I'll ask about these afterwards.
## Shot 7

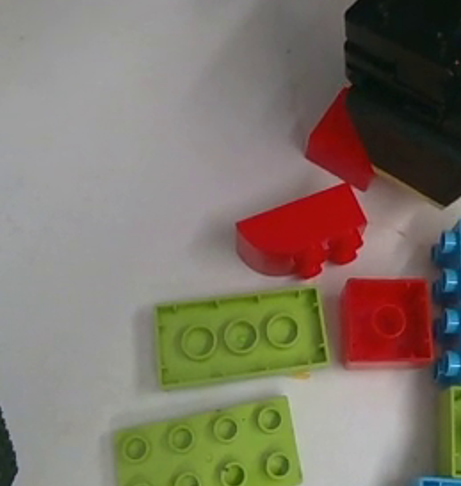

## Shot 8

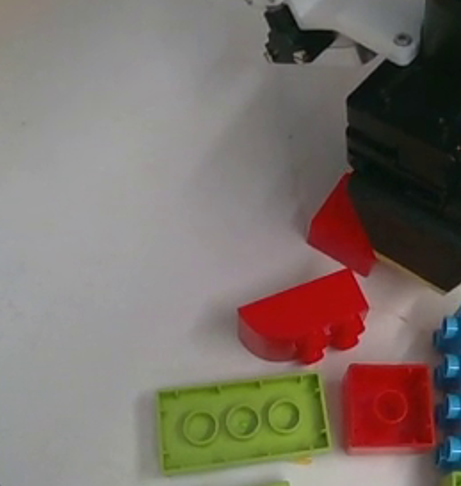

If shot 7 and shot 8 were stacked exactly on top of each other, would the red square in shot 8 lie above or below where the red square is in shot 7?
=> Below.
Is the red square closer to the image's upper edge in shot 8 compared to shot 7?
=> No.
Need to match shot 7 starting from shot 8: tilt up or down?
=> Down.
